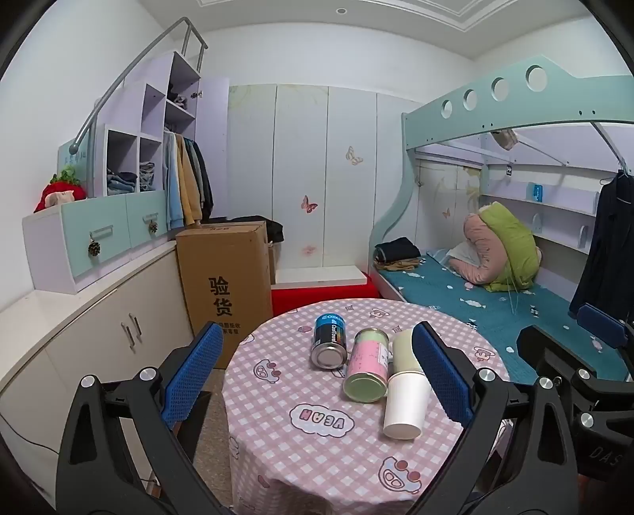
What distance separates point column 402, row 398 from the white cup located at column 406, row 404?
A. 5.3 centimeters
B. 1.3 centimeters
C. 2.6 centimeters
B
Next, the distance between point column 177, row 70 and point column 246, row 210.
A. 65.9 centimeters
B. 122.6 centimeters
B
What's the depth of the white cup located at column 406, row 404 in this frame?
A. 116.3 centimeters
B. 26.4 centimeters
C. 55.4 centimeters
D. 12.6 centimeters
B
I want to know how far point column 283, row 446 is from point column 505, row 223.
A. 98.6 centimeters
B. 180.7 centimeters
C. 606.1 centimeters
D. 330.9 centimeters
B
